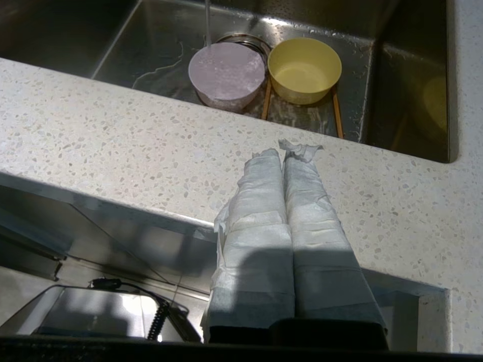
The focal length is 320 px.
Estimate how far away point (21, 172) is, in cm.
24.0
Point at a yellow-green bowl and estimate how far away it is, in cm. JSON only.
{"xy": [305, 68], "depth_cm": 56.4}
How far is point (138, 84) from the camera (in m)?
0.565
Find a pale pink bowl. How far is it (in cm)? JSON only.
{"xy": [227, 70], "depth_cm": 52.1}
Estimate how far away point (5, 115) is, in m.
0.263
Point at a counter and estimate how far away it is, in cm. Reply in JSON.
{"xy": [126, 141], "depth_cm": 25.4}
